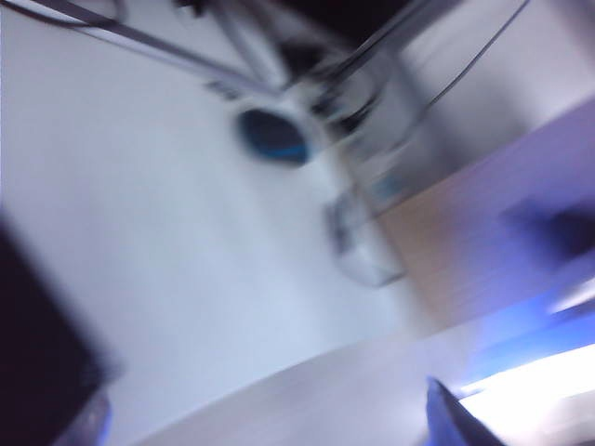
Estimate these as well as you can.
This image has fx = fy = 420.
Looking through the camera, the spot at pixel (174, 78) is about 0.41 metres away.
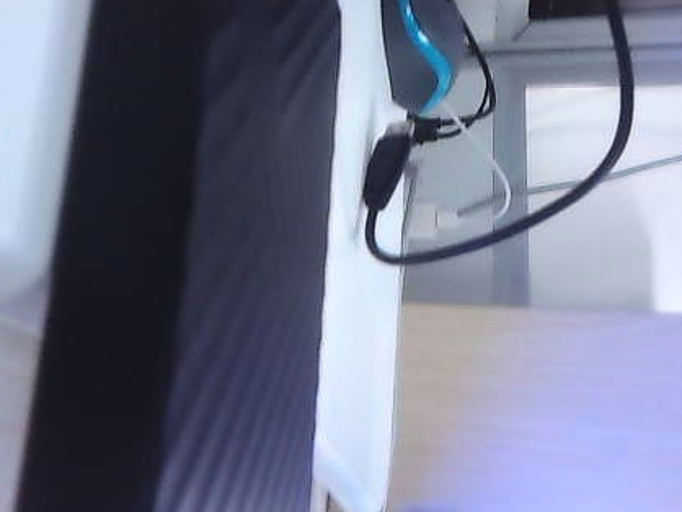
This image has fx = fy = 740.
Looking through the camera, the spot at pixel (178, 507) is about 0.07 metres away.
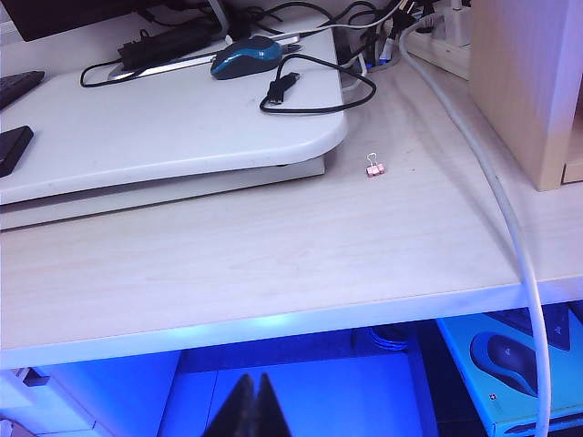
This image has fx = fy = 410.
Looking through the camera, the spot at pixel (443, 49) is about 0.53 metres away.
